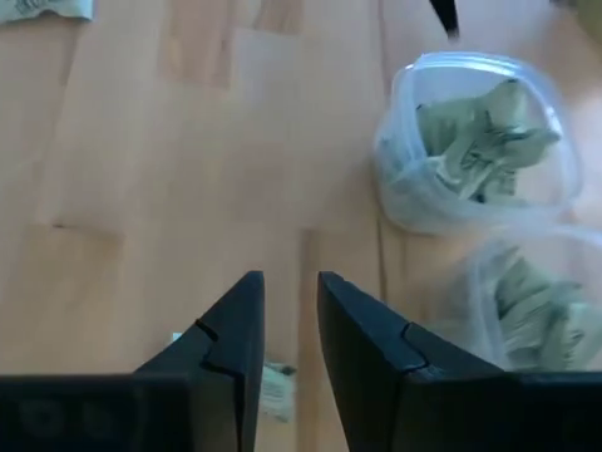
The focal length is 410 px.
Which is further into the scene, the spot at (546, 73) or the spot at (280, 427)?
The spot at (546, 73)
Estimate depth: the spot at (177, 225).
Approx. 19.8 centimetres
How far into the scene is the spot at (164, 270), counting from the camera?
Approx. 18.9 centimetres
